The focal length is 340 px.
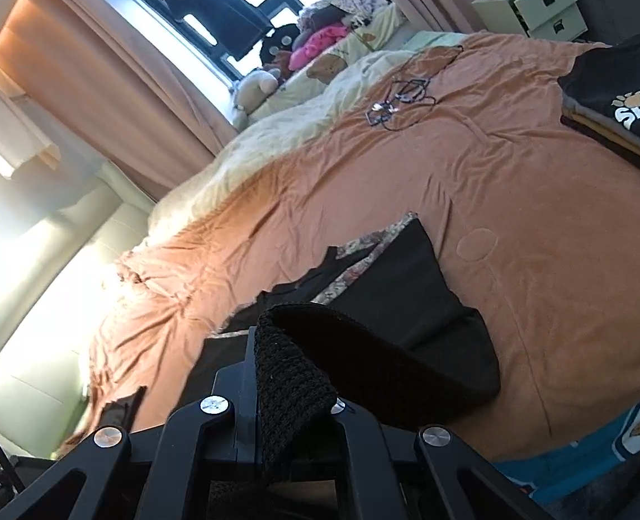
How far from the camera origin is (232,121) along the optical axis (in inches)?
68.88

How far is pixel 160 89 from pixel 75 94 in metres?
0.605

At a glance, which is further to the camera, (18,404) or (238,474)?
(18,404)

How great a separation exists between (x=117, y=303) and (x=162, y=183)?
98.0 centimetres

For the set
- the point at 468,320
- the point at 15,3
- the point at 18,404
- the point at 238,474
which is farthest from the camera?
the point at 15,3

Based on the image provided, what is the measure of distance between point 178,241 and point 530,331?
50.21 inches

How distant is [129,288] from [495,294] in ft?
4.059

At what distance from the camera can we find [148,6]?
190.7 centimetres

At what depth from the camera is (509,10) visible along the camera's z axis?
1.058 metres

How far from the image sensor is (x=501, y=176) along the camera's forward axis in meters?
0.447

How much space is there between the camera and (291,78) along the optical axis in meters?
1.705

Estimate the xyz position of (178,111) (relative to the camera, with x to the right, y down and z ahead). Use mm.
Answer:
(-703, -762, 1609)

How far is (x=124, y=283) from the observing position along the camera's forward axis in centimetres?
121.3

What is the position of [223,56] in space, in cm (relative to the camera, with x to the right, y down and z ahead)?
(-68.0, -154.0, 230.8)

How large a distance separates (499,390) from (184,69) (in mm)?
1971

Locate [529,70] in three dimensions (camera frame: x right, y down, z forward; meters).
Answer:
(0.447, -0.378, 0.563)

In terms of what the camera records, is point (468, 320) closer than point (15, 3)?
Yes

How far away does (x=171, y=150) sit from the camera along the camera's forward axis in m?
1.789

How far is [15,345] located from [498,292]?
4.613 ft

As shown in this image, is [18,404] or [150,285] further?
[150,285]

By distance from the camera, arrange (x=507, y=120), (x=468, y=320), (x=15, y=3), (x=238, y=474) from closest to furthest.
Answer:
(x=238, y=474) < (x=468, y=320) < (x=507, y=120) < (x=15, y=3)

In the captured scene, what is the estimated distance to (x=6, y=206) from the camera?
1210 millimetres

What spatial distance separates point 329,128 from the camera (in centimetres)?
117.3
